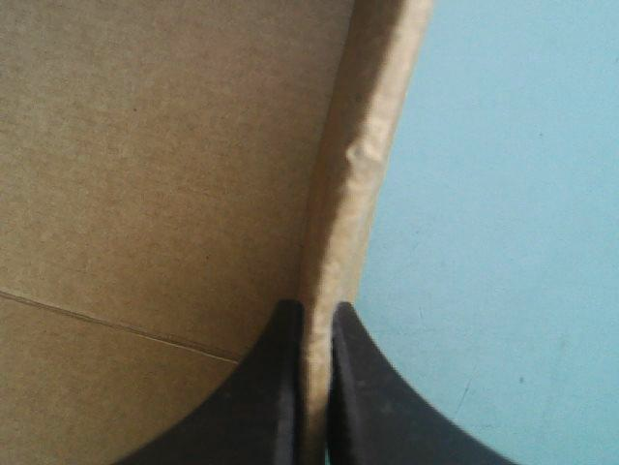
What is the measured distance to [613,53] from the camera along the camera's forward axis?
0.356 metres

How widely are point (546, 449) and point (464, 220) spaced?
0.154 metres

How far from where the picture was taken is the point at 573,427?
0.310 metres

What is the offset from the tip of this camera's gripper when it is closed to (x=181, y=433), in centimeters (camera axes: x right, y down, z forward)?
(-1.9, -0.1, -5.6)

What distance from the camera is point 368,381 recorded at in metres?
0.082

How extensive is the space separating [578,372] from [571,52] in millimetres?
227

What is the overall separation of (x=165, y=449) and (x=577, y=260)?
336 mm

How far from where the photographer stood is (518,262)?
32.9 centimetres

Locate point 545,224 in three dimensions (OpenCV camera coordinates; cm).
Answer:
(16.5, 1.0, 33.4)

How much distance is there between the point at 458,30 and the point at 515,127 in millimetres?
84

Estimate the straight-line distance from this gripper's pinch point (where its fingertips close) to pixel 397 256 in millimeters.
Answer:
214

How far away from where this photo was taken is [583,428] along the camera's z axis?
0.310m

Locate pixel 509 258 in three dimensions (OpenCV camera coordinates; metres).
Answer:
(0.138, 0.033, 0.329)

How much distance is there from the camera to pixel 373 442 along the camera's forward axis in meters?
0.064

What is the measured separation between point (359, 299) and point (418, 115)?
0.456ft

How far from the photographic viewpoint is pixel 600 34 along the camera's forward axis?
0.359 metres

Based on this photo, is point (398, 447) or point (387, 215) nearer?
point (398, 447)

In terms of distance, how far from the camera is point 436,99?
0.350 metres

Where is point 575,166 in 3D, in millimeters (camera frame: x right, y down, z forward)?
(189, -31, 341)

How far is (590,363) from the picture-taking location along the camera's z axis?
0.318 meters

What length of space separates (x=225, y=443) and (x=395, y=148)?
298 millimetres

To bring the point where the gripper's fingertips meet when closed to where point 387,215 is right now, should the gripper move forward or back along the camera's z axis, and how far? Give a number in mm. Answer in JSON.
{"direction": "forward", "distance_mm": 211}

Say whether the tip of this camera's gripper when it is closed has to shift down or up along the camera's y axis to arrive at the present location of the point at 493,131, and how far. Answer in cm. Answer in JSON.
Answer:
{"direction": "up", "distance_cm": 8.9}

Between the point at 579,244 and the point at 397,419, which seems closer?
the point at 397,419

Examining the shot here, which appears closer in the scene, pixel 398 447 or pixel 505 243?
pixel 398 447
